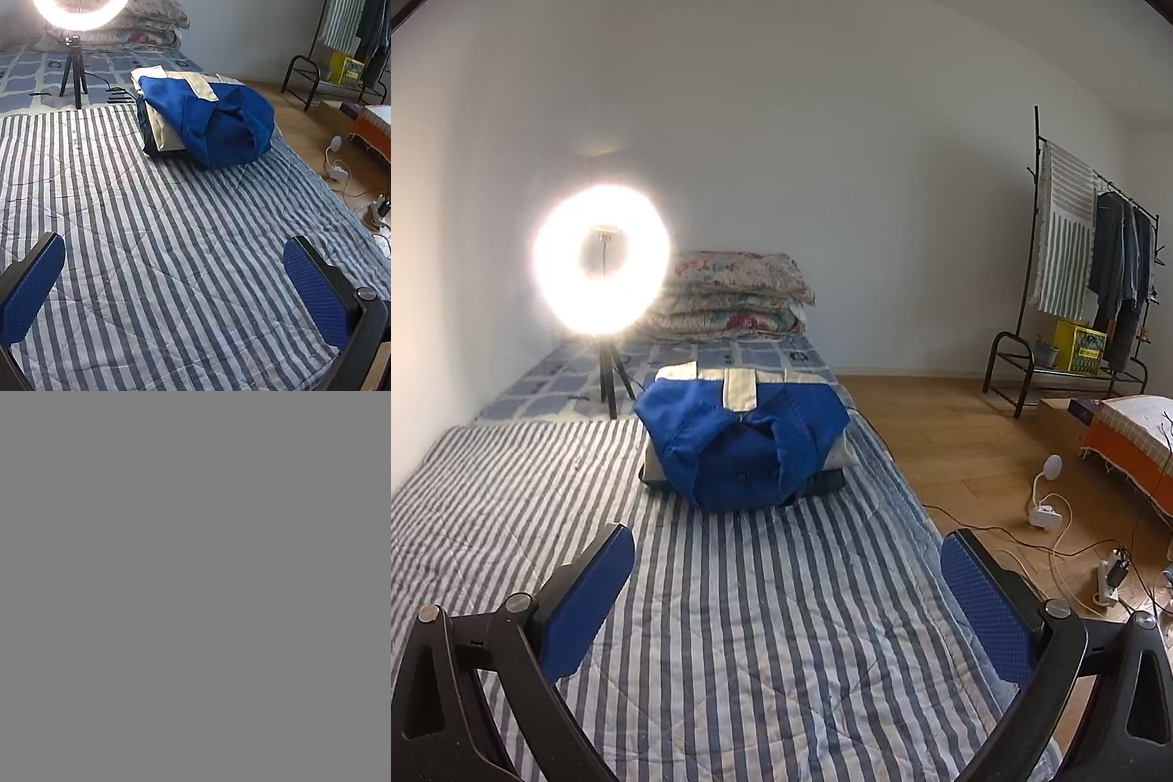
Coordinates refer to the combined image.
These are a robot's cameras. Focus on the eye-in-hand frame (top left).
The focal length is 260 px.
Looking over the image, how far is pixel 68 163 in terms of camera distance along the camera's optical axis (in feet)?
1.649

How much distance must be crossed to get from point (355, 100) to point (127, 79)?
102.17 inches

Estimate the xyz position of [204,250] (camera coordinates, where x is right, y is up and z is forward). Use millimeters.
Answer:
(15, -92, 439)

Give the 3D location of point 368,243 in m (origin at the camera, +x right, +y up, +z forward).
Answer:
(0.409, -0.126, 0.517)

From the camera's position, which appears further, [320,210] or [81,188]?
[320,210]

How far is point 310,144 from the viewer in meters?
1.585

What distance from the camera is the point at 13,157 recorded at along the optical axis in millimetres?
474

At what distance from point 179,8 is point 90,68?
56.3cm

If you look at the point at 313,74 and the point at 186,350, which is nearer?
the point at 186,350

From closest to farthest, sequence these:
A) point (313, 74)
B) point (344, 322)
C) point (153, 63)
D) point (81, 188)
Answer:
point (344, 322) < point (81, 188) < point (153, 63) < point (313, 74)

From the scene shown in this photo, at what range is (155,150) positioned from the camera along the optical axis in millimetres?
562

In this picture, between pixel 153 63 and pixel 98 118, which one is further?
pixel 153 63

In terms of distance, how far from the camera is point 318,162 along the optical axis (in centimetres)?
145.2

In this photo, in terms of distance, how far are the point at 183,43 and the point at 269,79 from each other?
0.941 metres

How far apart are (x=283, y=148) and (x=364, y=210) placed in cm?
82.7

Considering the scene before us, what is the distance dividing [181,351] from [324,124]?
2.053 m

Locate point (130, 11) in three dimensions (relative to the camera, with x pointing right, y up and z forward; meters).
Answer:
(-0.282, 0.832, 0.953)

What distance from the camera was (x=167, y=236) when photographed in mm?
440

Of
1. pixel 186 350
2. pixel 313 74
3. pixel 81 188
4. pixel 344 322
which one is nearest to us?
pixel 344 322

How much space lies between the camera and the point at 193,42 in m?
1.622

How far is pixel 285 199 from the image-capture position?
22.81 inches

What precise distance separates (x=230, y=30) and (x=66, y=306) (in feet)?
6.459

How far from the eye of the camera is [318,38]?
1.713 m
